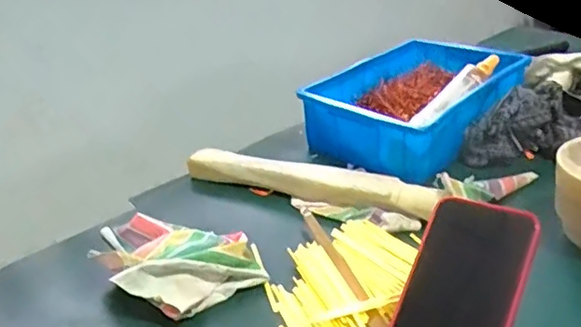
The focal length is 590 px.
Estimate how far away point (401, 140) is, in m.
0.780
